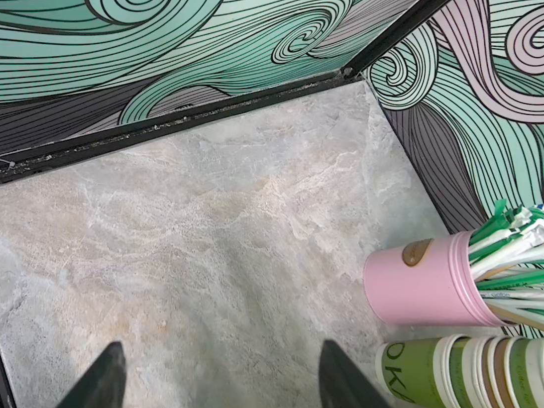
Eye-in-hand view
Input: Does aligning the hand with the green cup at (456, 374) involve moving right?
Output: Yes
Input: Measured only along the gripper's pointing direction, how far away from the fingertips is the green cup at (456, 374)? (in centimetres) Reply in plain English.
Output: Along the tool axis, the green cup at (456, 374) sits beyond the tool tip by 16.6 centimetres.
